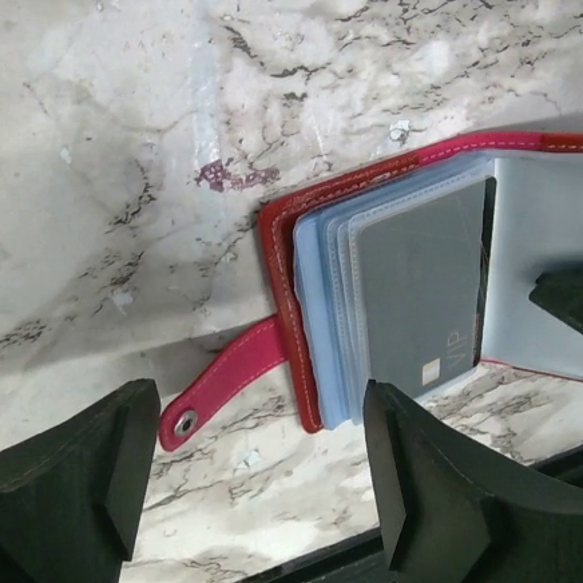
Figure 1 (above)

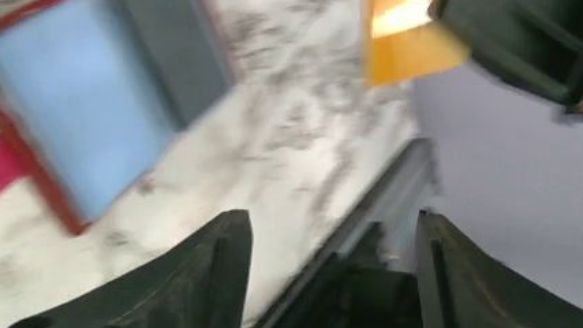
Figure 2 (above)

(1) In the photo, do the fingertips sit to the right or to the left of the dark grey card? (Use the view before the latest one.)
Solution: left
